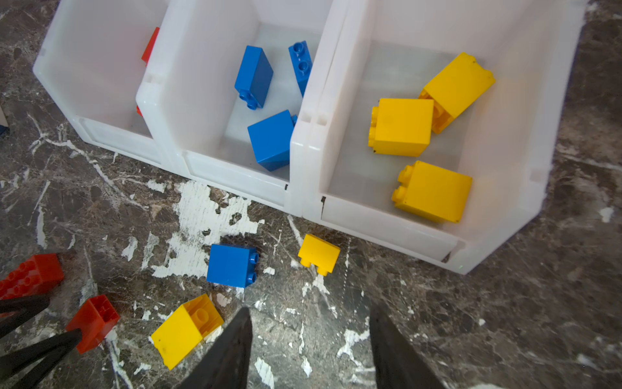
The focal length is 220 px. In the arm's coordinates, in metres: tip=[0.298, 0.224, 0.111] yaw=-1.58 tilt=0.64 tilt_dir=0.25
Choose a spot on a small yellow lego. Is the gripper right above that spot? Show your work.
Small yellow lego: pixel (318, 254)
Going straight down, the gripper lands at: (327, 276)
Offset right in the picture ≈ -0.007 m
Offset up in the picture ≈ 0.017 m
Picture right, in the arm's axes = (cos(yaw), sin(yaw)) = (cos(-1.58), sin(-1.58)) = (-0.009, -1.000)
Picture up, in the arm's axes = (-sin(yaw), cos(yaw)) = (1.000, -0.009)
Move = offset right × picture right + offset up × picture up = -0.007 × (-0.009, -1.000) + 0.017 × (1.000, -0.009) = (0.017, 0.007) m
New position = tip + move = (0.298, 0.224) + (0.017, 0.007) = (0.315, 0.231) m
Distance to move = √(0.017² + 0.007²) = 0.018 m
Lined up (within 0.02 m)? 0.018 < 0.02, so yes
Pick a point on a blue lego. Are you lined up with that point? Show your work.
Blue lego: pixel (232, 266)
Going straight down, the gripper lands at: (327, 276)
Offset right in the picture ≈ -0.084 m
Offset up in the picture ≈ 0.006 m
Picture right, in the arm's axes = (cos(yaw), sin(yaw)) = (cos(-1.58), sin(-1.58)) = (-0.009, -1.000)
Picture up, in the arm's axes = (-sin(yaw), cos(yaw)) = (1.000, -0.009)
Move = offset right × picture right + offset up × picture up = -0.084 × (-0.009, -1.000) + 0.006 × (1.000, -0.009) = (0.007, 0.084) m
New position = tip + move = (0.298, 0.224) + (0.007, 0.084) = (0.305, 0.308) m
Distance to move = √(0.007² + 0.084²) = 0.084 m
Lined up (within 0.02 m)? 0.084 ≥ 0.02, so no
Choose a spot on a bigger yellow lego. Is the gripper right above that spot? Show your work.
Bigger yellow lego: pixel (184, 331)
Going straight down, the gripper lands at: (327, 276)
Offset right in the picture ≈ -0.117 m
Offset up in the picture ≈ -0.041 m
Picture right, in the arm's axes = (cos(yaw), sin(yaw)) = (cos(-1.58), sin(-1.58)) = (-0.009, -1.000)
Picture up, in the arm's axes = (-sin(yaw), cos(yaw)) = (1.000, -0.009)
Move = offset right × picture right + offset up × picture up = -0.117 × (-0.009, -1.000) + (-0.041) × (1.000, -0.009) = (-0.040, 0.117) m
New position = tip + move = (0.298, 0.224) + (-0.040, 0.117) = (0.258, 0.341) m
Distance to move = √((-0.040)² + 0.117²) = 0.124 m
Lined up (within 0.02 m)? 0.124 ≥ 0.02, so no
